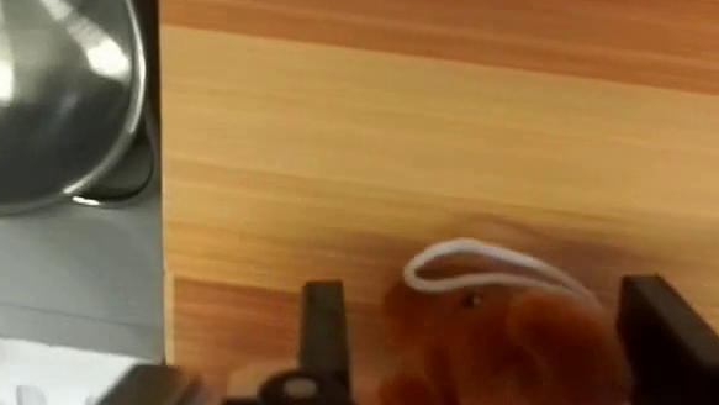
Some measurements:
Question: Which object, the spot at (454, 177) or the spot at (699, 332), has more distance to the camera?
Answer: I'd go with the spot at (454, 177).

Question: Say how far the rust-orange plush toy at (524, 380) is from the wooden countertop at (665, 41).
Answer: ~2.6 inches

Question: Find the distance between the rust-orange plush toy at (524, 380) and the camera.
Answer: Somewhere near 6.0 inches.

